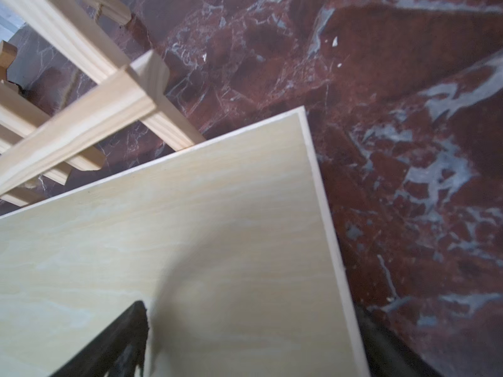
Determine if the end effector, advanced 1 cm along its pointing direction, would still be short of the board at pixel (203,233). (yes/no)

yes

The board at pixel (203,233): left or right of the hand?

left

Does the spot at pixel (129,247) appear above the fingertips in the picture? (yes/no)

yes

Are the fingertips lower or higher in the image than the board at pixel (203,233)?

lower

